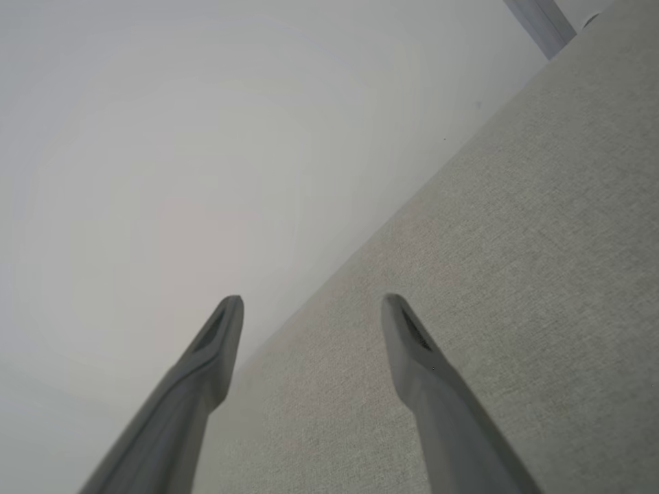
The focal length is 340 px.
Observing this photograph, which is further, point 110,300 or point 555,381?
point 110,300

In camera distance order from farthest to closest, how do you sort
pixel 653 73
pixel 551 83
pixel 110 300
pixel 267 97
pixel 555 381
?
pixel 110 300
pixel 267 97
pixel 551 83
pixel 653 73
pixel 555 381

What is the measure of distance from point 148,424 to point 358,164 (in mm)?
538

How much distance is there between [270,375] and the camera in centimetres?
43.6

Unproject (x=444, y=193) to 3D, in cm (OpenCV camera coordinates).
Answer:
(11.7, -5.5, 35.5)

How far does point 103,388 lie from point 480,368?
2.913 ft

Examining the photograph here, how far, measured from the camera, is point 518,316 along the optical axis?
0.22 meters

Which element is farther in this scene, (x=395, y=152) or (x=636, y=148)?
(x=395, y=152)

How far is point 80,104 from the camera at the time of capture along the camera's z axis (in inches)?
19.00

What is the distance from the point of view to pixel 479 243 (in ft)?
0.90

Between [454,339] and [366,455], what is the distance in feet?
0.35

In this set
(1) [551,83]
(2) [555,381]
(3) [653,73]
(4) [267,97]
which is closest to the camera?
(2) [555,381]

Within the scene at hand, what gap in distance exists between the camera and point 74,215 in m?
0.57

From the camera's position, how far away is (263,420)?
1.262ft

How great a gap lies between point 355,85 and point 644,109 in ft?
1.18

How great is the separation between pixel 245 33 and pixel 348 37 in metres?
0.14

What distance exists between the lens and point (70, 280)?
641 millimetres

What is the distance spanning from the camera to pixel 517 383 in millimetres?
199

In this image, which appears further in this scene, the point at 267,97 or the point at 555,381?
the point at 267,97

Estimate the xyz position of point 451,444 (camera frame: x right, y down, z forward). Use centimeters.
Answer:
(2.4, 4.0, 7.0)

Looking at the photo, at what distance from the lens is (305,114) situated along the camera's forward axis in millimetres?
522

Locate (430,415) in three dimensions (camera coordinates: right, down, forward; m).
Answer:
(0.022, 0.037, 0.077)

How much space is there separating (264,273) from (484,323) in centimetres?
49.3
